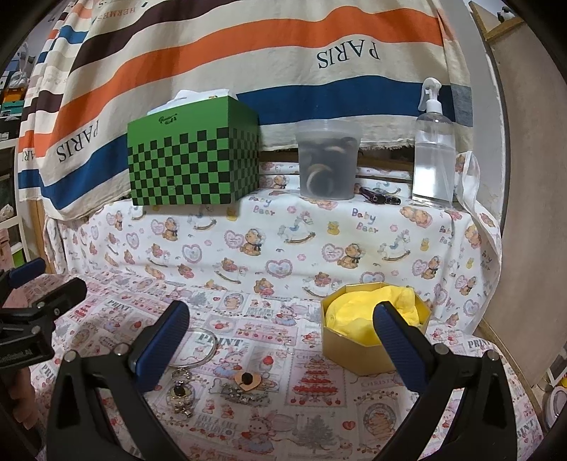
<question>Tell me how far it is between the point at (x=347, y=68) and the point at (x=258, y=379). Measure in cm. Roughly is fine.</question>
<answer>The distance is about 42 cm.</answer>
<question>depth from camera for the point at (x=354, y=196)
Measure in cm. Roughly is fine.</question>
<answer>The camera is 31 cm from the point at (x=354, y=196).</answer>
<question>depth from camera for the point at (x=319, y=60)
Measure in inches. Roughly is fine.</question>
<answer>11 in or so.</answer>
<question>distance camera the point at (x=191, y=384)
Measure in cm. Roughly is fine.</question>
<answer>Roughly 16 cm.</answer>
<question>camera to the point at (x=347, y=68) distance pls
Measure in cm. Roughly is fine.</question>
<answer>I'd estimate 25 cm.</answer>
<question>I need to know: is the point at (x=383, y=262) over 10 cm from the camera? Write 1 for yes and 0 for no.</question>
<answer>1</answer>
